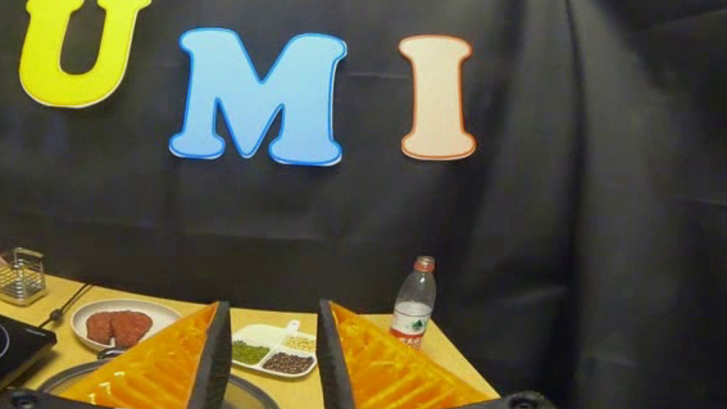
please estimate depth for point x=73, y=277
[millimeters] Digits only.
757
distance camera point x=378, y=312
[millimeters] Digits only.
906
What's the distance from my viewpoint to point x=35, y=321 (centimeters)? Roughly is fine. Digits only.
52
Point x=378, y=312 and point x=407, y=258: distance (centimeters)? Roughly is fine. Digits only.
15
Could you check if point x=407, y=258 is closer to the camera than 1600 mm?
Yes
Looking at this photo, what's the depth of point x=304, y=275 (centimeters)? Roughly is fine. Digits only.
86
